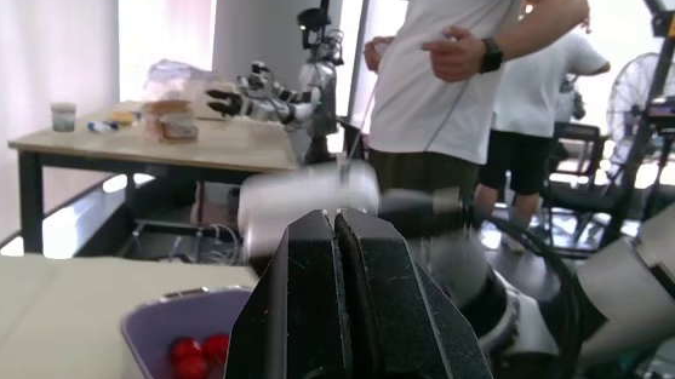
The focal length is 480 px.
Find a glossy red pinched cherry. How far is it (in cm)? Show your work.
Position in the image: (186, 346)
Endpoints: (170, 353), (201, 345)
Apparent size = sqrt((201 - 170)^2 + (353 - 345)^2) = 32 px
Real size ≈ 2.8 cm
Depth = focal length * real size / apparent size = 480 * 2.8 / 32 = 42.0 cm
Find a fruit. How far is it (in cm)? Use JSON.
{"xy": [192, 371], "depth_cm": 40.6}
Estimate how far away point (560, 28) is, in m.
0.922
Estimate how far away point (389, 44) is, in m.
1.162
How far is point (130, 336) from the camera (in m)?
0.392
